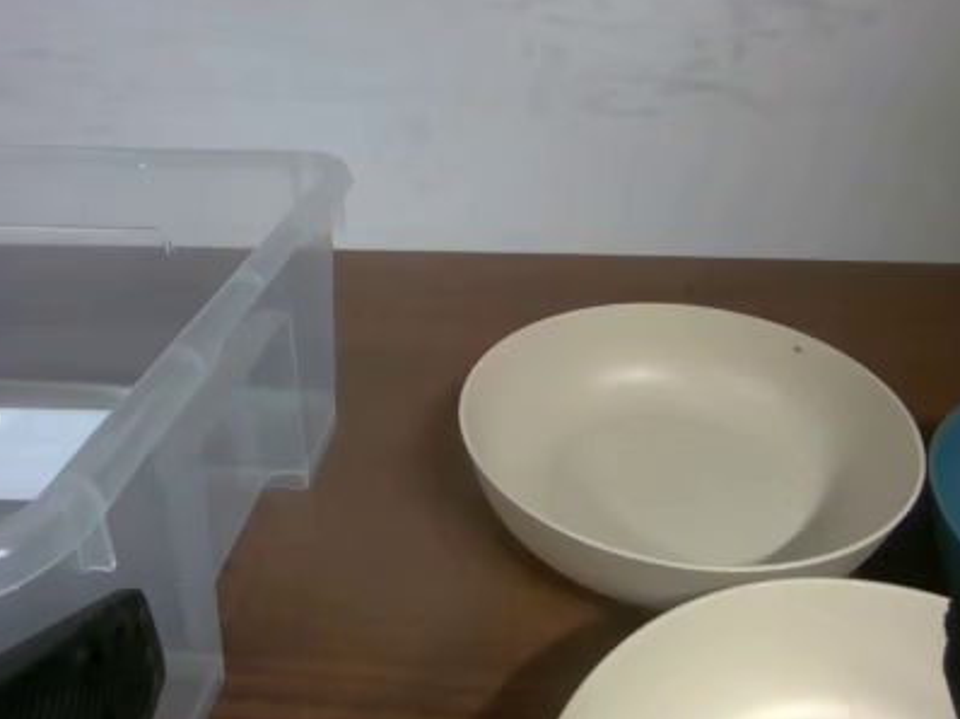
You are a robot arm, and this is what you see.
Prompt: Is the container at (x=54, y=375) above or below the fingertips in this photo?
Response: above

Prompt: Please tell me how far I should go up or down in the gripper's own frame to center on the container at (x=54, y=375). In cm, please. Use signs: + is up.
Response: -12.6

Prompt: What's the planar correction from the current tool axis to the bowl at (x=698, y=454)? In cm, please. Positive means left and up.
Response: [-8.2, -14.6]

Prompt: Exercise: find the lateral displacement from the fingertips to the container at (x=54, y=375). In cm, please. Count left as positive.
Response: 27.1

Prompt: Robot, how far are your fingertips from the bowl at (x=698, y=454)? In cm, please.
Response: 31.6

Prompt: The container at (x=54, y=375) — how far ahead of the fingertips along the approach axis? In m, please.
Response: 0.316

